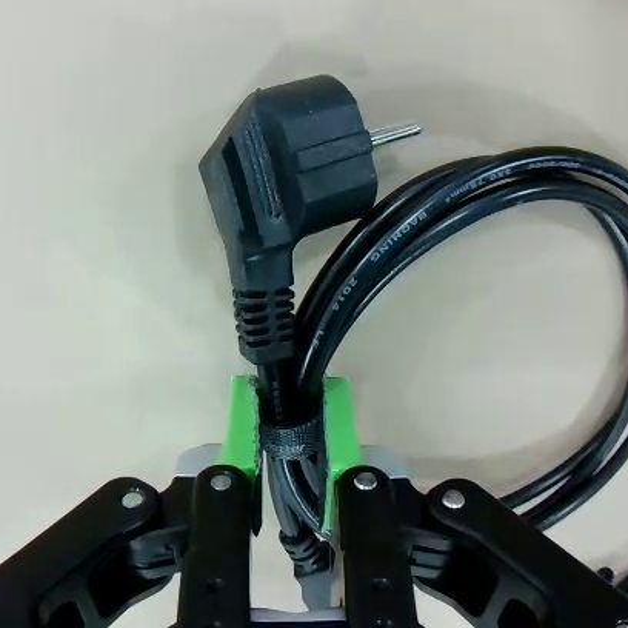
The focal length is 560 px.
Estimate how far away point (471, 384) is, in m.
0.180
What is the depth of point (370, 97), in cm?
14.5
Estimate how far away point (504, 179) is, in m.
0.139
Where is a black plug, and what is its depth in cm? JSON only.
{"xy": [290, 173], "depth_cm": 11.6}
